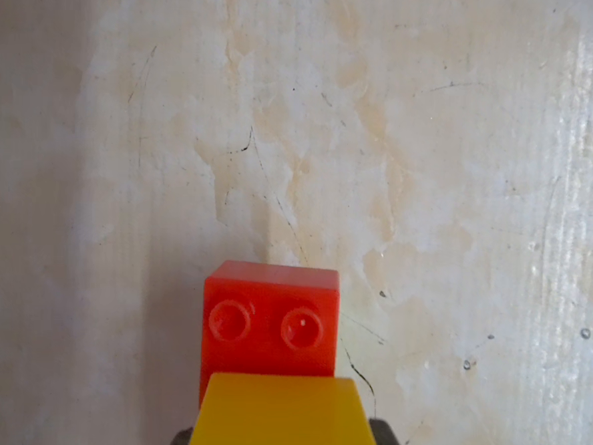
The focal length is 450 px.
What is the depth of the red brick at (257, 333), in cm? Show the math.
Real span ≈ 3.0 cm
Edges: (202, 331), (336, 337)
Apparent span = √((336 − 202)² + (337 − 331)²) = 134 px
Distance from the camera = focal length × real span ÷ apparent span = 450 × 3.0 ÷ 134 = 10.1 cm
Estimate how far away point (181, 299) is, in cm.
16.7
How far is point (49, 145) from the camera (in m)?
0.171
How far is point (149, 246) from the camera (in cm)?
16.8
